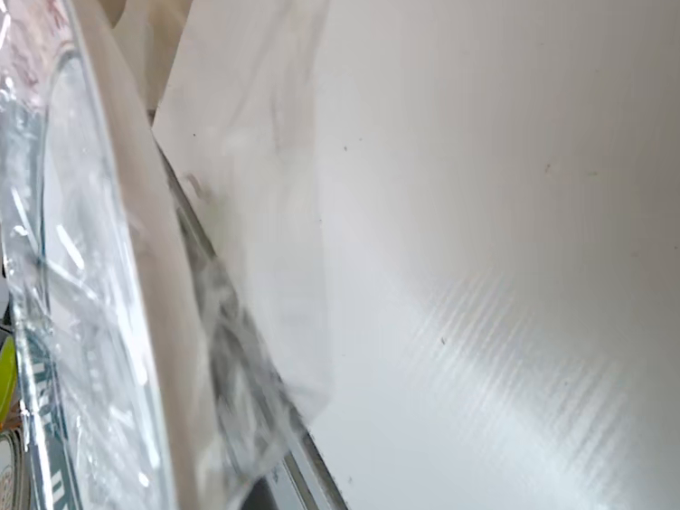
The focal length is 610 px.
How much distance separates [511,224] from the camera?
0.846ft

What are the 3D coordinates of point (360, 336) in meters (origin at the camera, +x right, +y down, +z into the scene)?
(0.007, 0.036, 0.319)

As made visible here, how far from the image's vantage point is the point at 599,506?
8.93 inches

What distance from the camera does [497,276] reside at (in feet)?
0.855

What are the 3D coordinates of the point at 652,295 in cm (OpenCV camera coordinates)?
(9.3, 0.9, 21.9)

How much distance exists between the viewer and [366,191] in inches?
12.80

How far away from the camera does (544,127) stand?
0.250 metres

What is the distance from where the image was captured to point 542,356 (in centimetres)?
24.5

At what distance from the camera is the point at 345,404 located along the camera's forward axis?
0.325m

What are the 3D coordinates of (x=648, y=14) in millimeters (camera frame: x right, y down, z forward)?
(100, -77, 223)

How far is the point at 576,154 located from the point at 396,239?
3.61 inches

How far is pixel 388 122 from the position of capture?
0.317 metres

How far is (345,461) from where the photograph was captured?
1.055 feet
